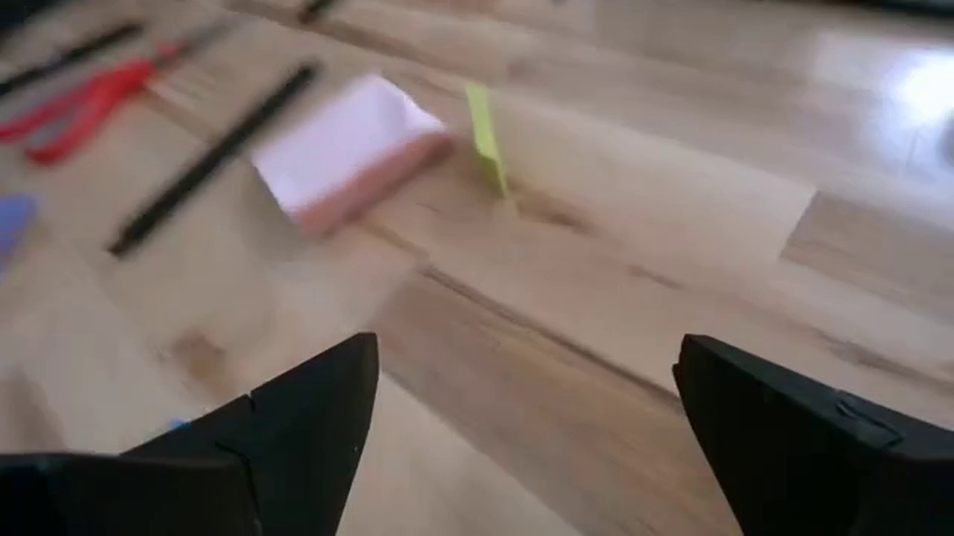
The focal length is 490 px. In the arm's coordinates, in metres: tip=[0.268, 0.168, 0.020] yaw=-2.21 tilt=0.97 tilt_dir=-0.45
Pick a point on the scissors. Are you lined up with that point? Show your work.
Scissors: pixel (57, 125)
Going straight down, the gripper lands at: (559, 407)
Offset right in the image ≈ -0.294 m
Offset up in the image ≈ 0.194 m
Image right, in the arm's axes = (cos(yaw), sin(yaw)) = (cos(-2.21), sin(-2.21)) = (-0.597, -0.803)
Image up, in the arm's axes = (-sin(yaw), cos(yaw)) = (0.803, -0.597)
Move = offset right × image right + offset up × image up = -0.294 × (-0.597, -0.803) + 0.194 × (0.803, -0.597) = (0.331, 0.120) m
New position = tip + move = (0.268, 0.168) + (0.331, 0.120) = (0.599, 0.288) m
Length of the move = √(0.331² + 0.120²) = 0.352 m
Lined up (within 0.02 m)? 0.352 ≥ 0.02, so no
